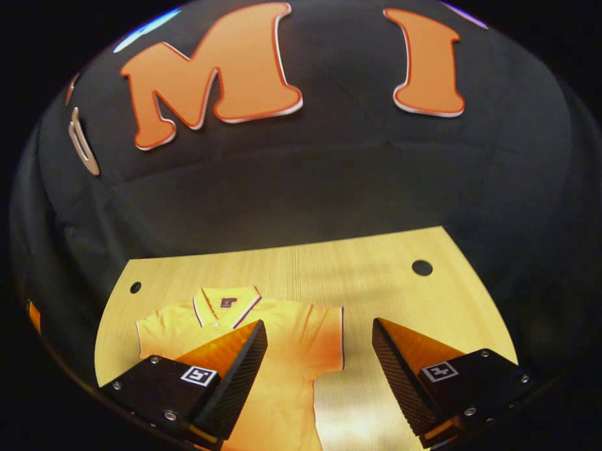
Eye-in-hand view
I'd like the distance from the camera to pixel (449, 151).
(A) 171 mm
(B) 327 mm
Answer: (B)
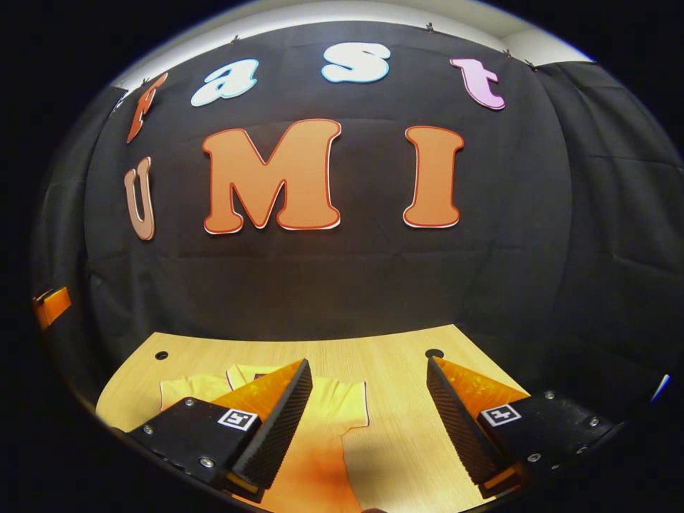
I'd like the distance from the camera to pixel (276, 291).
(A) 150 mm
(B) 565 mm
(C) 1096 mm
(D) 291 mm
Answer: (B)
